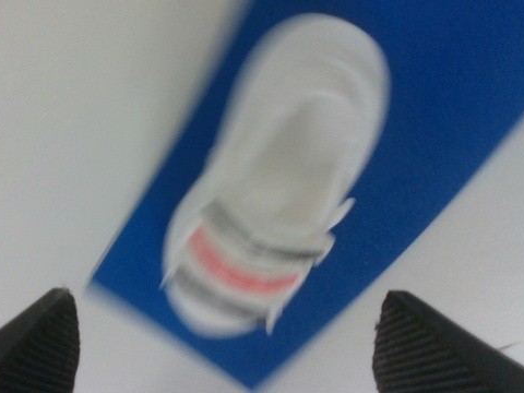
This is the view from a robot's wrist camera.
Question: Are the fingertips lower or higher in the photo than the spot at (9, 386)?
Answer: higher

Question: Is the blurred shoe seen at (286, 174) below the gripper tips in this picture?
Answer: no

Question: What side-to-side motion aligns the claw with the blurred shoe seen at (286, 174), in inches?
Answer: right by 1.1 inches

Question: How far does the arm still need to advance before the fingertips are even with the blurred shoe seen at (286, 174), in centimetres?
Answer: ~7.8 centimetres

